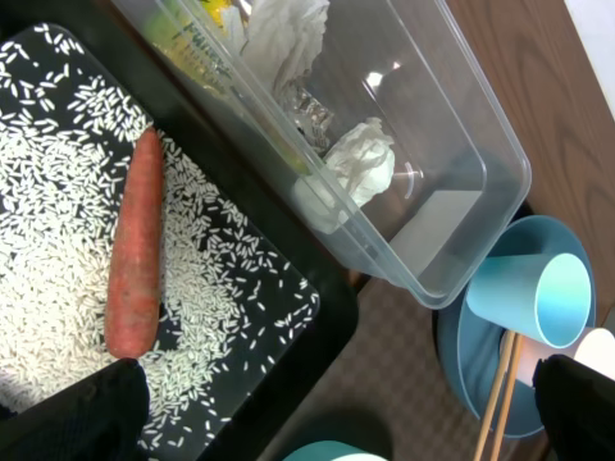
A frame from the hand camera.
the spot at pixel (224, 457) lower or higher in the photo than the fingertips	lower
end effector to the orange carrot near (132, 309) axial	11 cm
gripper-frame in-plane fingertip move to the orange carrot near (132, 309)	11 cm left; 7 cm down
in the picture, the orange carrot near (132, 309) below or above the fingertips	above
